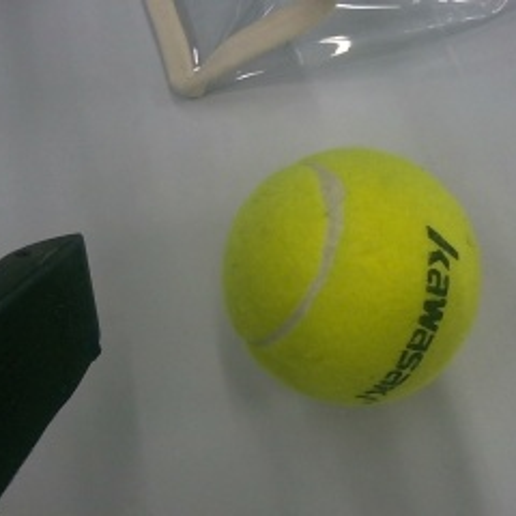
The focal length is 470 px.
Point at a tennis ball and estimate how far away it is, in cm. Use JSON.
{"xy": [351, 263], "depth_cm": 9.5}
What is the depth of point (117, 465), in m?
0.146
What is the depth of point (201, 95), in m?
0.179
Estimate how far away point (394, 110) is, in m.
0.175
